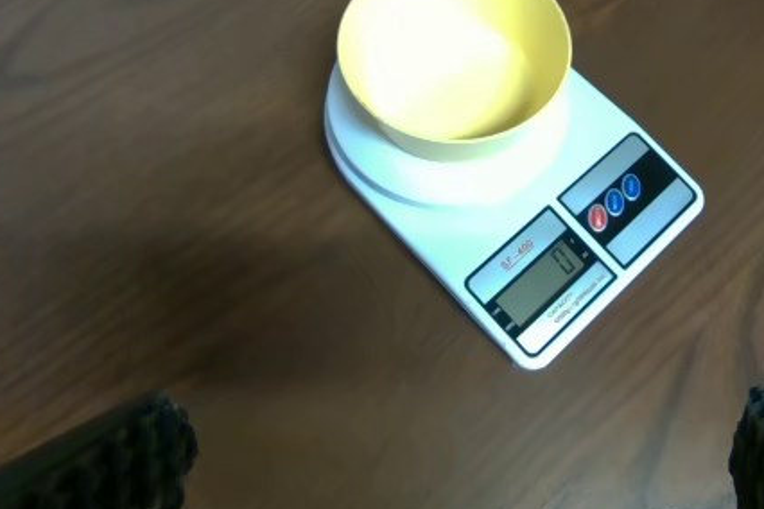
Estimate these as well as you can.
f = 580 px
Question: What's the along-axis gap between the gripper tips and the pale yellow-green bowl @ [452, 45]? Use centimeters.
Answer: 27.6 cm

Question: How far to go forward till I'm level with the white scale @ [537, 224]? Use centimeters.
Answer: 22.2 cm

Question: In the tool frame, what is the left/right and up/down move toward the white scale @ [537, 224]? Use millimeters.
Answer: Right 38 mm, then down 72 mm

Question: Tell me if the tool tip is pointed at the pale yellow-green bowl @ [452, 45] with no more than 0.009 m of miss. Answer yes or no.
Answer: No

